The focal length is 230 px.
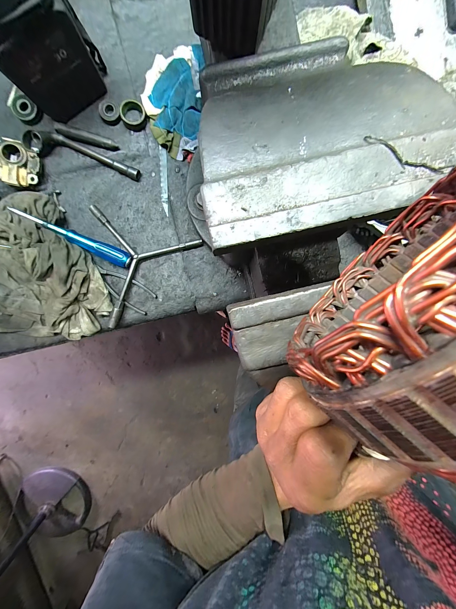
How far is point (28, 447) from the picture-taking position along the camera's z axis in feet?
4.42

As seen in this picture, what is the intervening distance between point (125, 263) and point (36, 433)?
5.245ft

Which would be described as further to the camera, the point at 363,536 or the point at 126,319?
the point at 126,319

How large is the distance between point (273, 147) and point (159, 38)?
0.44 meters

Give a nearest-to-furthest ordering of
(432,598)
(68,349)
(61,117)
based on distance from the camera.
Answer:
(432,598) → (61,117) → (68,349)

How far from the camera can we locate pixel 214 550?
232 millimetres

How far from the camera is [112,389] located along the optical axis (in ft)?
4.32

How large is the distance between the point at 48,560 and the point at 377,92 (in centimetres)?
229.5

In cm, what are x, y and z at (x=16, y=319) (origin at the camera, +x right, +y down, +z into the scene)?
(-39.1, 2.8, 41.7)

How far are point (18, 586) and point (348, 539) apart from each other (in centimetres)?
217.6

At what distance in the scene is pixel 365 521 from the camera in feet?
0.61

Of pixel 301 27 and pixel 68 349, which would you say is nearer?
pixel 301 27

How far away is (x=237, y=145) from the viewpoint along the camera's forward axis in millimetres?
160

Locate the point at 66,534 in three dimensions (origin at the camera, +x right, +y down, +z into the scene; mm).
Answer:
(-959, 1369, 1344)

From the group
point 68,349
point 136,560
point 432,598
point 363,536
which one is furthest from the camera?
point 68,349

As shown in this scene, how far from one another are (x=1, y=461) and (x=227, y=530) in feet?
6.09

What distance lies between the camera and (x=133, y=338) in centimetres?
129.0

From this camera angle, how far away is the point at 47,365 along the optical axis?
1.28m

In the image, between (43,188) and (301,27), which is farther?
(43,188)

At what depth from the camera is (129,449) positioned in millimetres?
1346

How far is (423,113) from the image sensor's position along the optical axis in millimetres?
159

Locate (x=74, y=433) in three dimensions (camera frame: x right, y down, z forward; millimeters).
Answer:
(-911, 765, 1343)

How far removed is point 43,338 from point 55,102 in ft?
1.29
